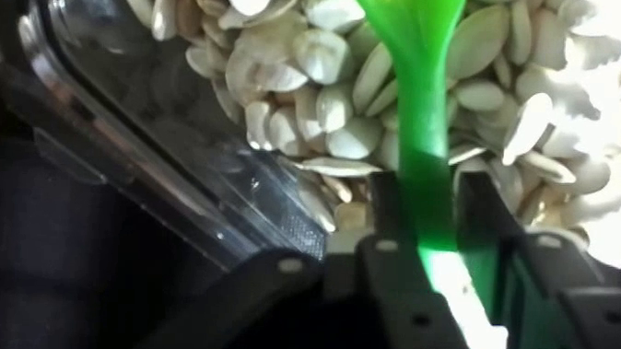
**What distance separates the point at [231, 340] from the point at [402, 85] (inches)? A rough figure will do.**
3 in

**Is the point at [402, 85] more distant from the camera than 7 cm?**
yes

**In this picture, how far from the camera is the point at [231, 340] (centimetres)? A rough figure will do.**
10 cm

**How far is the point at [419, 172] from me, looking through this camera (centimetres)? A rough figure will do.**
16 cm

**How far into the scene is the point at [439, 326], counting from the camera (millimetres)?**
97 mm

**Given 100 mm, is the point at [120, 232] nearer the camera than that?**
no

